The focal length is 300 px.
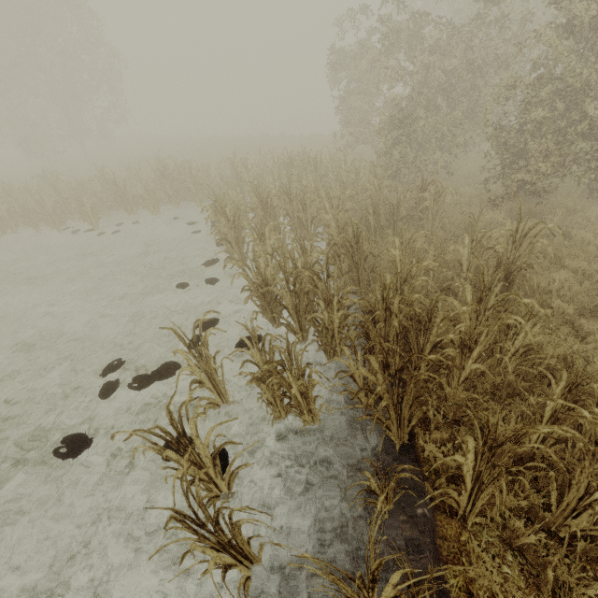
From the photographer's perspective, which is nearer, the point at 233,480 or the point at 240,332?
the point at 233,480

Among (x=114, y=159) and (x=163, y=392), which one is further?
(x=114, y=159)

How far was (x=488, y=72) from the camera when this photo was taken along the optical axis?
928cm

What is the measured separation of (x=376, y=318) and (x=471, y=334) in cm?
126

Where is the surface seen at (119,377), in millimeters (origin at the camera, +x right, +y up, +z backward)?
(-3565, -1546, -5926)

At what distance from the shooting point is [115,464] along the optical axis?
4.50m

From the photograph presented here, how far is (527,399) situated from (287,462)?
3.47m

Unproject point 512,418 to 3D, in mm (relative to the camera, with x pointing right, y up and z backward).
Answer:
(2813, -1570, -3939)

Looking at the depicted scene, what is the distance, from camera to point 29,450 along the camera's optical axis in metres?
4.86

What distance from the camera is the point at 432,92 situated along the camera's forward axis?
10.4 meters

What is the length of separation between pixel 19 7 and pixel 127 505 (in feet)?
108

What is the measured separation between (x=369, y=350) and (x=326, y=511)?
210 cm

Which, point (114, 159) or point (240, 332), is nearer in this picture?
point (240, 332)

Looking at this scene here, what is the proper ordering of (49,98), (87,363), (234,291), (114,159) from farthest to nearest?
(114,159) > (49,98) > (234,291) > (87,363)

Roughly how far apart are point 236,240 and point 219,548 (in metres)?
6.49

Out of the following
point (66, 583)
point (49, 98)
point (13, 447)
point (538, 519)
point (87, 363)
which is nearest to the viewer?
point (538, 519)

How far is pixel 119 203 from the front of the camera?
1289 centimetres

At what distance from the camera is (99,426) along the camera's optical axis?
16.6 feet

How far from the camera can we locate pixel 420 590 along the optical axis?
2.36m

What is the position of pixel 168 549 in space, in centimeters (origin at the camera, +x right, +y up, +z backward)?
(-154, -295, -352)

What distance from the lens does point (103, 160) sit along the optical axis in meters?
26.1
